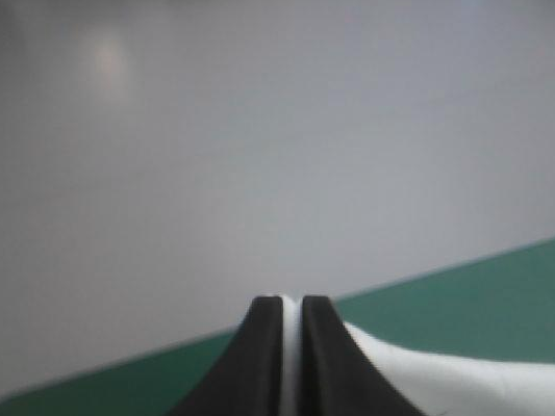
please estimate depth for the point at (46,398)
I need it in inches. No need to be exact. 27 in
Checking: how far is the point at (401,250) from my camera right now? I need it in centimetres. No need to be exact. 78 cm
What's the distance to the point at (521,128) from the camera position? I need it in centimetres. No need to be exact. 98 cm
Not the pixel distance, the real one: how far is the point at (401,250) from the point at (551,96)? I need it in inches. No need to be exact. 22 in
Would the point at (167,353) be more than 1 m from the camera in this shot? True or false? False
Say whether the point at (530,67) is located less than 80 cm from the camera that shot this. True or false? False
